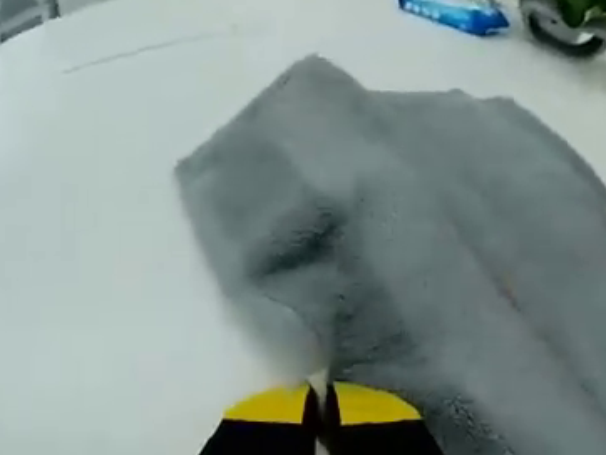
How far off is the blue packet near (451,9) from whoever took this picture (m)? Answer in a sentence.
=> The depth of the blue packet near (451,9) is 0.438 metres.
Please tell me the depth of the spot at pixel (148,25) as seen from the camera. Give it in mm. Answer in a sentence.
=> Along the camera's viewing axis, the spot at pixel (148,25) is 463 millimetres out.
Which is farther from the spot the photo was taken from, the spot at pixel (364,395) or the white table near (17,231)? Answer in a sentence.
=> Seen from the camera, of the spot at pixel (364,395) and the white table near (17,231) the further one is the white table near (17,231).
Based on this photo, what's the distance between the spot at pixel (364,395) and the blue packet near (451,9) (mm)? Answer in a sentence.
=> The direct distance between the spot at pixel (364,395) and the blue packet near (451,9) works out to 557 millimetres.
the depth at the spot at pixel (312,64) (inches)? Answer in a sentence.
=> In this image, the depth of the spot at pixel (312,64) is roughly 8.0 inches.
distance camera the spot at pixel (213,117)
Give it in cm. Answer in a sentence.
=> The camera is separated from the spot at pixel (213,117) by 25.2 centimetres.
